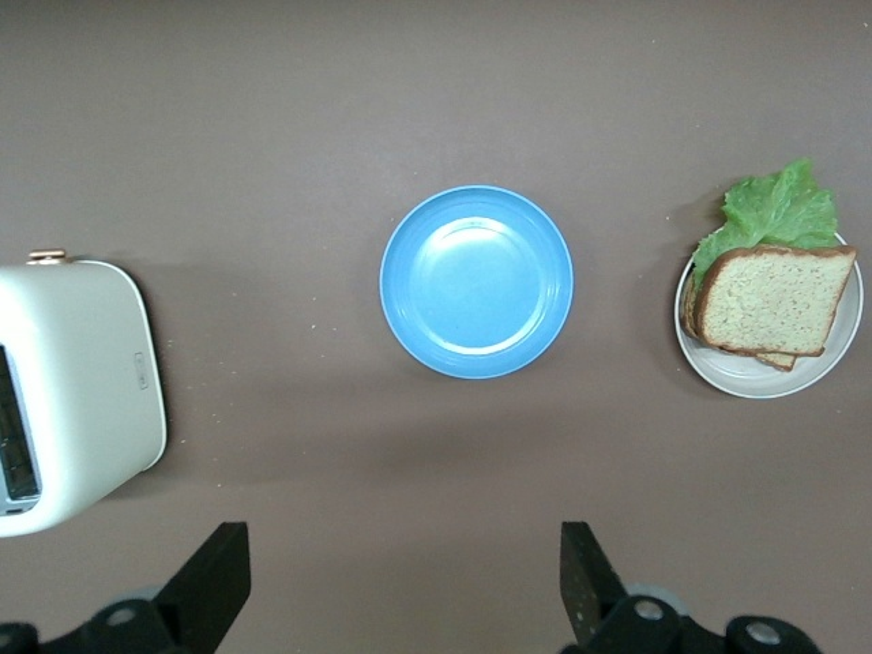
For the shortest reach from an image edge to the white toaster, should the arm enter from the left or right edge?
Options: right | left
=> left
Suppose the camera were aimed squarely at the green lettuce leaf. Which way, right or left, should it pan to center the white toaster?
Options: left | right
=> left
